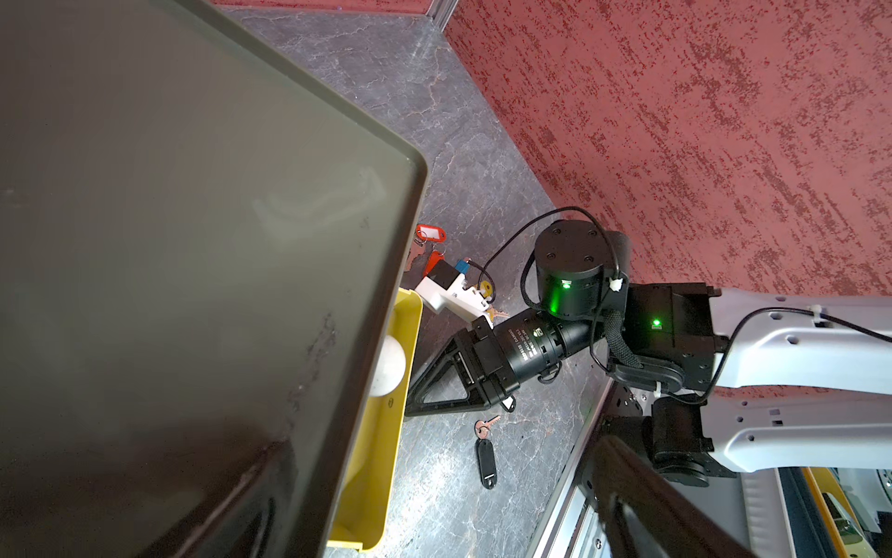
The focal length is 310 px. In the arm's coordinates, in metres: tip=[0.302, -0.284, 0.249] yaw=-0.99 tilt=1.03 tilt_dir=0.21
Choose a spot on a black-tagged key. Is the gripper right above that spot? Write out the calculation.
Black-tagged key: at (484, 446)
Going straight down, the gripper lands at: (402, 451)
Gap right in the image ~ 0.199 m
Gap up in the image ~ -0.001 m
Image right, in the arm's axes = (cos(yaw), sin(yaw)) = (cos(-0.99), sin(-0.99)) = (0.549, -0.836)
Image up, in the arm's axes = (-sin(yaw), cos(yaw)) = (0.836, 0.549)
Move = gap right * image right + gap up * image up = 0.199 * (0.549, -0.836) + (-0.001) * (0.836, 0.549) = (0.108, -0.167) m
New position = tip + move = (0.302, -0.284) + (0.108, -0.167) = (0.410, -0.451) m
Distance to move = sqrt(0.108**2 + (-0.167)**2) = 0.199 m
Lined up (within 0.02 m)? 0.199 >= 0.02, so no
